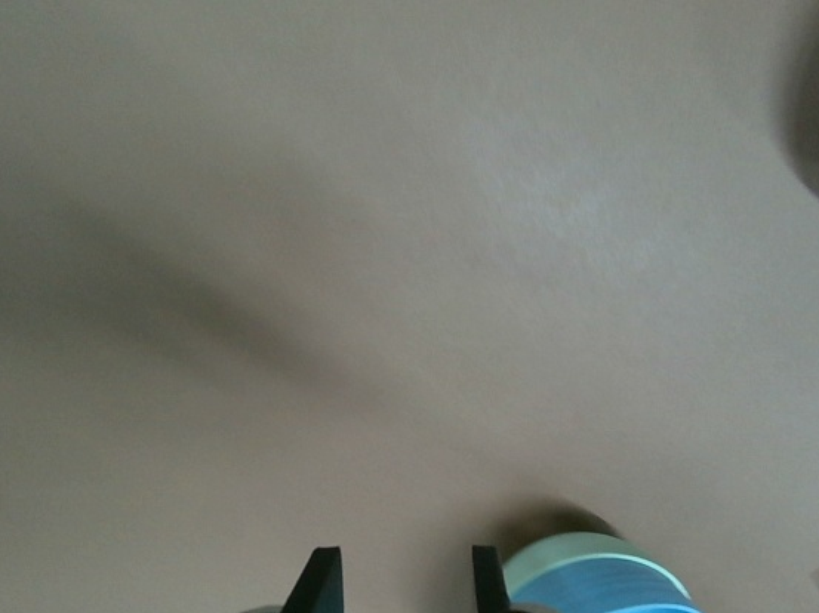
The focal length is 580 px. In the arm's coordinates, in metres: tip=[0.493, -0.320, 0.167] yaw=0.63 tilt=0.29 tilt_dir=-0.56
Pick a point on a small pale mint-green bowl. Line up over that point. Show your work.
Small pale mint-green bowl: pixel (576, 560)
Where the gripper would land: (389, 366)
Error right in the image ≈ 0.097 m
Error up in the image ≈ -0.101 m
Image right, in the arm's axes = (cos(yaw), sin(yaw)) = (cos(0.63), sin(0.63)) = (0.808, 0.589)
Image up, in the arm's axes = (-sin(yaw), cos(yaw)) = (-0.589, 0.808)
Move = error right × image right + error up × image up = 0.097 × (0.808, 0.589) + (-0.101) × (-0.589, 0.808) = (0.138, -0.024) m
New position = tip + move = (0.493, -0.320) + (0.138, -0.024) = (0.631, -0.344) m
Length of the move = √(0.138² + (-0.024)²) = 0.140 m
Already lined up (within 0.02 m)? 0.140 ≥ 0.02, so no
